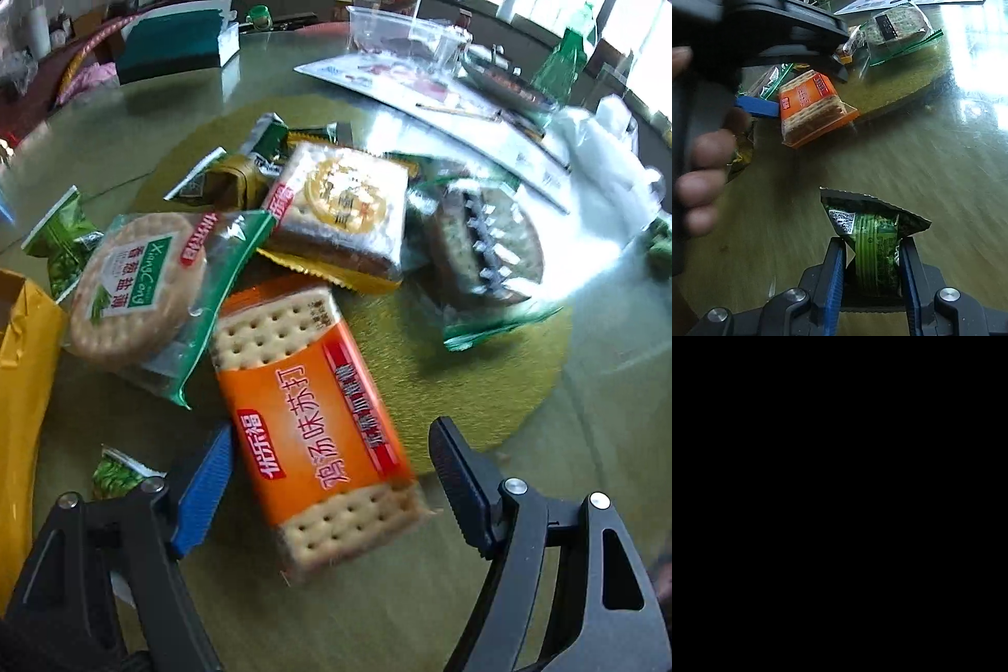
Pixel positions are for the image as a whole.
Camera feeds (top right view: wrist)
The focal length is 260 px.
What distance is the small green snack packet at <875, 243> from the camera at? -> Somewhere near 0.099 meters.
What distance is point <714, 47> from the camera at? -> Somewhere near 0.103 meters.
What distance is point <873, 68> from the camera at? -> Somewhere near 0.276 meters.
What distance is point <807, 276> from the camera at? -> Somewhere near 0.090 meters.
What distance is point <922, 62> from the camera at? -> Somewhere near 0.246 meters.
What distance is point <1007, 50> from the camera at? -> Somewhere near 0.213 meters.
